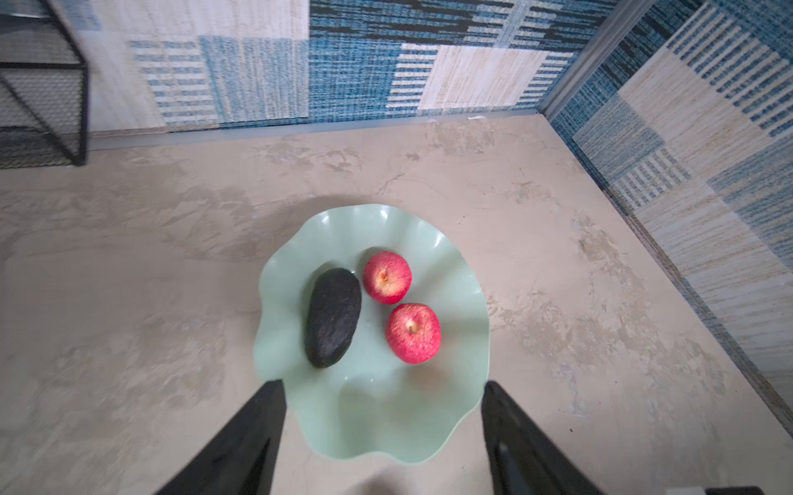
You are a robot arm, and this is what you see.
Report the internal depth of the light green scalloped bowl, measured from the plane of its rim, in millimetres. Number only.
61

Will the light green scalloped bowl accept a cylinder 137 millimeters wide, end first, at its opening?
Yep.

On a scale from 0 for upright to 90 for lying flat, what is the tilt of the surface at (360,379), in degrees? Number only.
86

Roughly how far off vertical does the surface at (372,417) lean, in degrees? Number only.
34

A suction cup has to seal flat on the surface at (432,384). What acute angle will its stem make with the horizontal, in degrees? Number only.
36

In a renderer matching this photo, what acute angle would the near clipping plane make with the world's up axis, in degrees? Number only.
57

